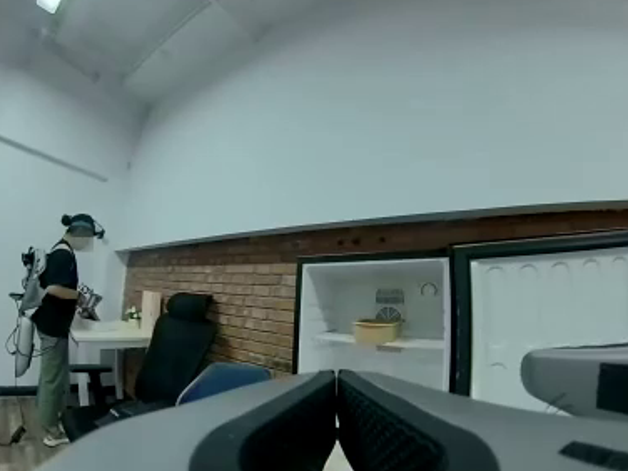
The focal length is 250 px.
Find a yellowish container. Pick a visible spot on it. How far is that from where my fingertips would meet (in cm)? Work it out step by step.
Where the fingertips would meet: at (348, 359), depth ≈ 11.0 cm
Yellowish container: at (374, 333), depth ≈ 59.9 cm
Ahead = object depth - fingertip depth = 59.9 - 11.0 = 48.9 cm
Right of the fingertips ≈ 10.0 cm
Down from the fingertips ≈ 16.9 cm
Distance = sqrt(ahead^2 + right^2 + down^2) = sqrt(48.9^2 + 10.0^2 + 16.9^2) = 52.7 cm
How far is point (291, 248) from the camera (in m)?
1.27
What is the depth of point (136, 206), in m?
2.00
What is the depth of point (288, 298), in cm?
121.8
